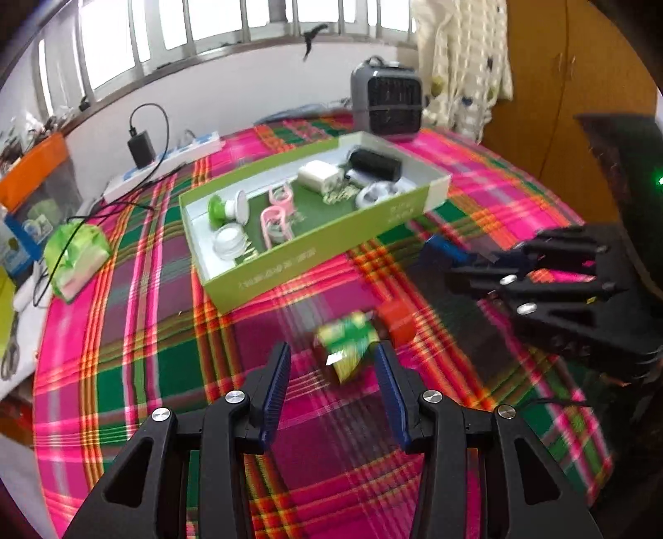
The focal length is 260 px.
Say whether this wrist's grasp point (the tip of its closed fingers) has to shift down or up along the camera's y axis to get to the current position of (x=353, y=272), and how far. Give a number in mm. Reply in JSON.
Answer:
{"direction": "up", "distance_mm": 42}

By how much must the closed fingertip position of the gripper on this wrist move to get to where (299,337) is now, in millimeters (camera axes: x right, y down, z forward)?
(-20, 0, 28)

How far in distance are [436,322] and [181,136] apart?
0.513m

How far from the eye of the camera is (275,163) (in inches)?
10.33

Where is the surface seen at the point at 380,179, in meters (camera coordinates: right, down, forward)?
(0.056, -0.116, 0.268)

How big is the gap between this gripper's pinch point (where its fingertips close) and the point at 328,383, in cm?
2.5

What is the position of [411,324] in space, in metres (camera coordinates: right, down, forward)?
(0.044, 0.023, 0.134)

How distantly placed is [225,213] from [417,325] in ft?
0.610

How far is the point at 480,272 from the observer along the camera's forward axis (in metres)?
0.133

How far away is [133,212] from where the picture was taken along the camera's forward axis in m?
0.288

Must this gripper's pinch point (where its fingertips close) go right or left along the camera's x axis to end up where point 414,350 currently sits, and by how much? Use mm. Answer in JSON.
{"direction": "right", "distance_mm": 52}

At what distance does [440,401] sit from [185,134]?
0.538 meters

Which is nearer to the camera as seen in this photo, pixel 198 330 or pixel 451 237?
pixel 198 330

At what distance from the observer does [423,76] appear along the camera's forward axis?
53.7 centimetres

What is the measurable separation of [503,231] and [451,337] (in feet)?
0.482

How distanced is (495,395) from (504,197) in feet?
0.829

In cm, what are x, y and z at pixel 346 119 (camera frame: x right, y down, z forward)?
(3.2, -33.7, 45.4)

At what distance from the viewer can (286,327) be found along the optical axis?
0.163 m

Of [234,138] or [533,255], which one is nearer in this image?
[533,255]

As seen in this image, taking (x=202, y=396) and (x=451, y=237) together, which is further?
(x=451, y=237)

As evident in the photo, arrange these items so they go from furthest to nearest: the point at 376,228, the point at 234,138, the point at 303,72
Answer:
the point at 303,72 > the point at 234,138 > the point at 376,228

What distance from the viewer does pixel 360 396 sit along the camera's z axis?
13.3cm

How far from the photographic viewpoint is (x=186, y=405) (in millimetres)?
129

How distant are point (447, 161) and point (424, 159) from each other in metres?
0.037

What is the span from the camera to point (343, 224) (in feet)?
0.585

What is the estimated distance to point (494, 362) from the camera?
13.6cm

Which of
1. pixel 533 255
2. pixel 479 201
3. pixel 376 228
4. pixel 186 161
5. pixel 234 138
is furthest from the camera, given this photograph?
pixel 234 138
